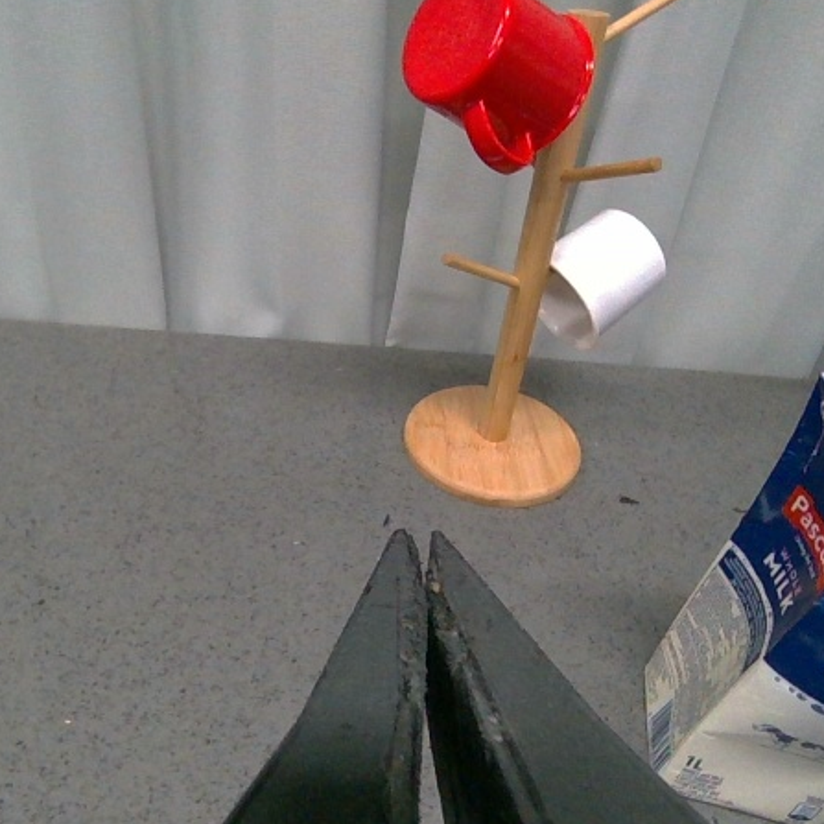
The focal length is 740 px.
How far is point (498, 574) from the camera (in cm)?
45.1
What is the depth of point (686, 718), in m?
0.330
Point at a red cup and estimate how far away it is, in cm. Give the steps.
Position in the image: (502, 63)
Edge pixels: (446, 115), (547, 8)
Size in pixels = √((547 - 446)² + (115 - 8)²) = 147 px
Physical size ≈ 6.7 cm
Depth = focal length · physical size / size in pixels = 740 · 6.7 / 147 = 33.7 cm
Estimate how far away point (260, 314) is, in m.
0.653
